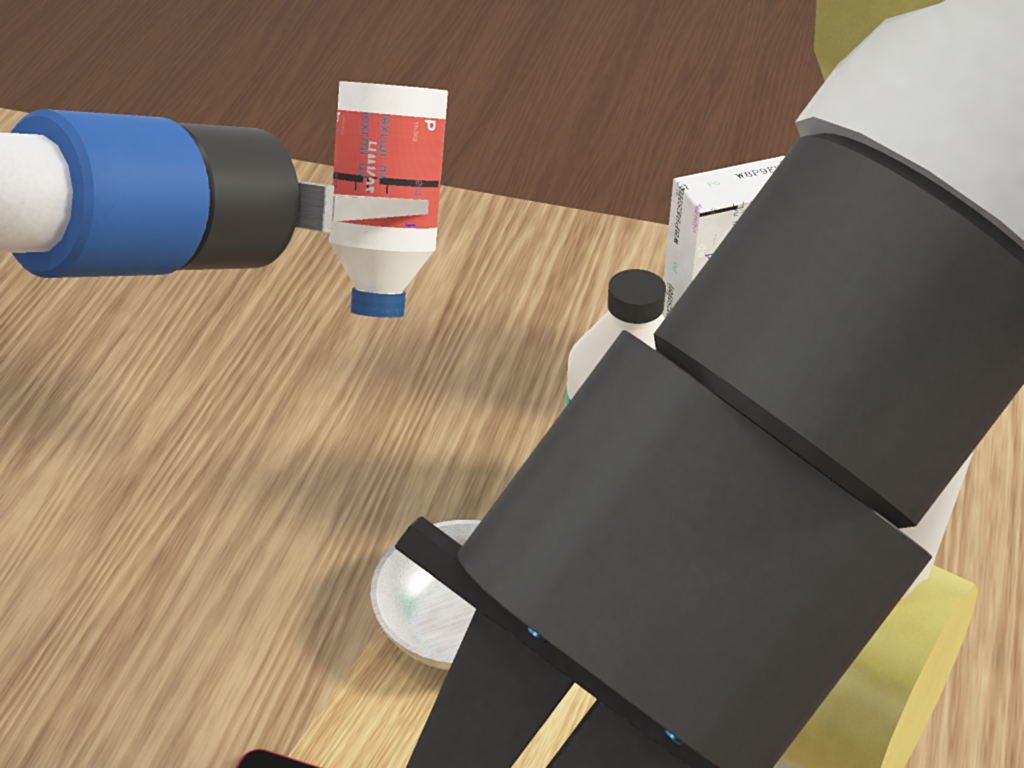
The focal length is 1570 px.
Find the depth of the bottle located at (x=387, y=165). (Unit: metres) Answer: About 0.830 m from the camera.
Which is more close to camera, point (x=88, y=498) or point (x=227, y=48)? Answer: Point (x=88, y=498) is in front.
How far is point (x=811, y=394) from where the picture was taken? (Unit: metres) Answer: Somewhere near 0.296 m.
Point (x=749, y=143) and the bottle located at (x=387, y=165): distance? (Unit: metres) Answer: Roughly 2.174 m.
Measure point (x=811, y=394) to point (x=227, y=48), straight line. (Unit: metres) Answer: 3.003 m or so.
